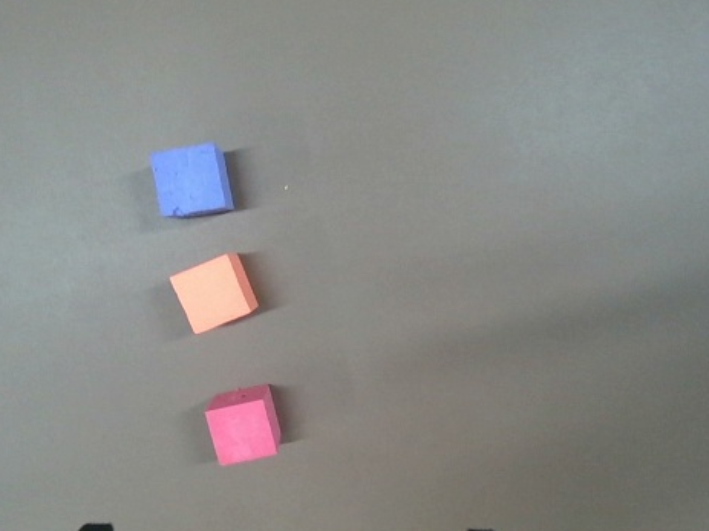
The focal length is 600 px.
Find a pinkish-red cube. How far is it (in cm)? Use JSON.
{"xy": [242, 427], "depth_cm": 59.0}
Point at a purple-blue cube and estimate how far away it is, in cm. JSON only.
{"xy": [192, 179], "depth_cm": 54.7}
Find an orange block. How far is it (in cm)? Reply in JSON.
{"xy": [213, 294], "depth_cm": 55.9}
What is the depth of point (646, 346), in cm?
64.1
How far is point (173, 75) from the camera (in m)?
0.585
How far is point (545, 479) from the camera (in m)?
0.665
